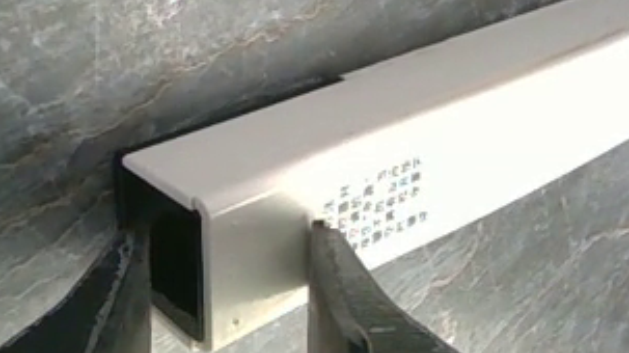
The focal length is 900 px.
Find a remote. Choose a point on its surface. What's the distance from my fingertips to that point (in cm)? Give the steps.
Where the fingertips would meet: pixel (226, 255), depth ~ 14.9 cm
Remote: pixel (428, 140), depth ~ 16.0 cm
Ahead = object depth - fingertip depth = 16.0 - 14.9 = 1.1 cm
Right of the fingertips ~ 3.6 cm
Down from the fingertips ~ -1.9 cm
Straight-line distance = sqrt(ahead**2 + right**2 + down**2) = sqrt(1.1**2 + 3.6**2 + (-1.9)**2) = 4.2 cm
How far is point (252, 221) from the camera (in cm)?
13.8
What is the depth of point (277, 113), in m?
0.16
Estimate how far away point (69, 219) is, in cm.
14.7
